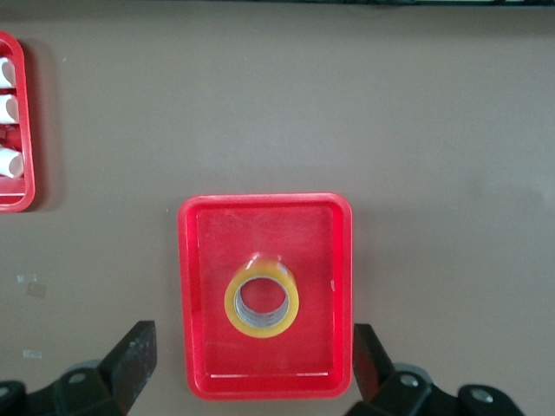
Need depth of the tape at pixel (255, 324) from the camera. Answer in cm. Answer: About 51.1 centimeters
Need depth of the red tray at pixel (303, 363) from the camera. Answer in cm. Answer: About 56.3 centimeters
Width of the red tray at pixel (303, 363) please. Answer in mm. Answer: About 265 millimeters
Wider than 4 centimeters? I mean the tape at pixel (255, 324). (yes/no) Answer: Yes
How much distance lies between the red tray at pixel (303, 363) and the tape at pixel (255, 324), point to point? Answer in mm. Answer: About 125 millimeters
